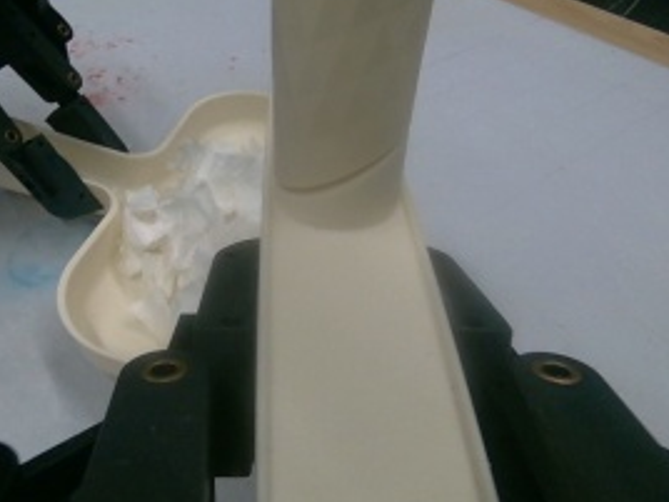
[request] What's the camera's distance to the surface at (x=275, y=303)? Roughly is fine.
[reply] 8 cm
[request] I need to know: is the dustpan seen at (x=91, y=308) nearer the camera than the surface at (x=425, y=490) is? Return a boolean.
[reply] False
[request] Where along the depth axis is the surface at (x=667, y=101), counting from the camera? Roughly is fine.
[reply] 36 cm
